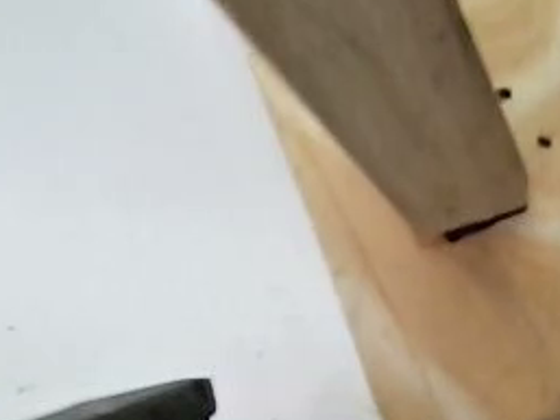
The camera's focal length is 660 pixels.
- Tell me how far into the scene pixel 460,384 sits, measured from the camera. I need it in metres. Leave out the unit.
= 0.098
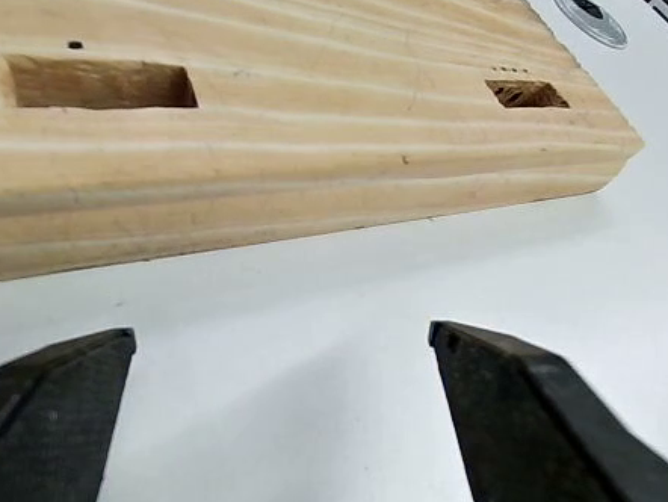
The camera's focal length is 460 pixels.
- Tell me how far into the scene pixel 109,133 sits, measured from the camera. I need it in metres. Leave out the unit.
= 0.095
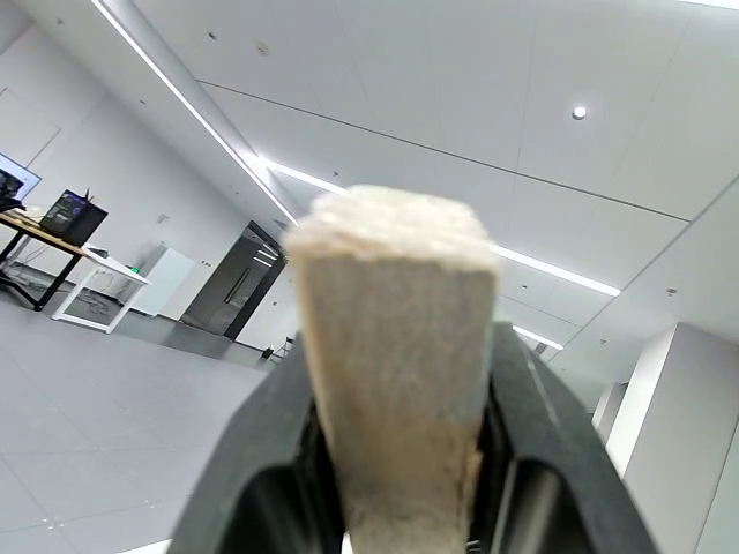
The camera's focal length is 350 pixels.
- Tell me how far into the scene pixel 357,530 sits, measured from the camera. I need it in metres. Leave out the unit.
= 0.067
